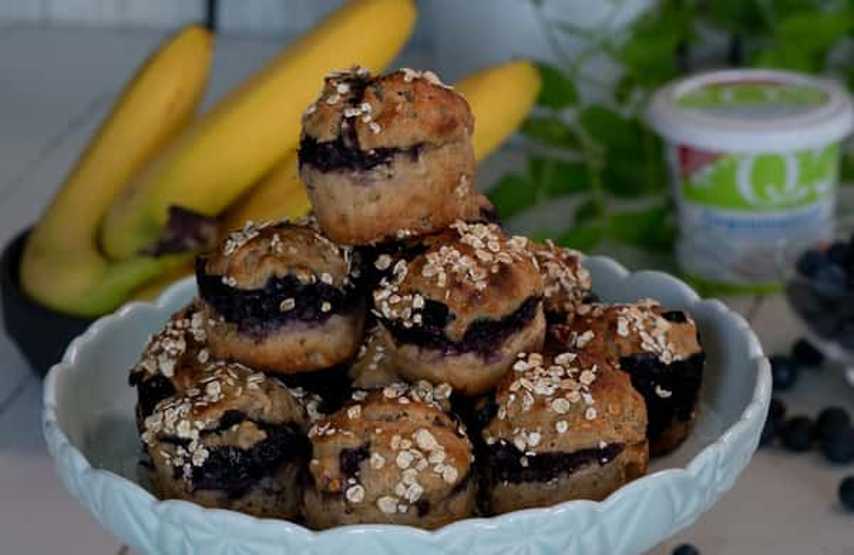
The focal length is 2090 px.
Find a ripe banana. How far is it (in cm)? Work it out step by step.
Position in the image: (291, 197)
Opposite edges: (134, 296), (538, 80)
Span in pixels = sqrt((538 - 134)^2 + (296 - 80)^2) = 458 px
Real span ≈ 20.7 cm
Distance = focal length * real span / span in pixels = 2090 * 20.7 / 458 = 94.5 cm
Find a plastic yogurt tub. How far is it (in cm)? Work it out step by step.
Position in the image: (749, 170)
Opposite edges: (729, 289), (766, 70)
Span in pixels = sqrt((766 - 729)^2 + (289 - 70)^2) = 222 px
Real span ≈ 10.9 cm
Distance = focal length * real span / span in pixels = 2090 * 10.9 / 222 = 102.6 cm
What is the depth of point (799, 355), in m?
0.95
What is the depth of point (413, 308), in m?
0.71
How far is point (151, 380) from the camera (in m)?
0.75
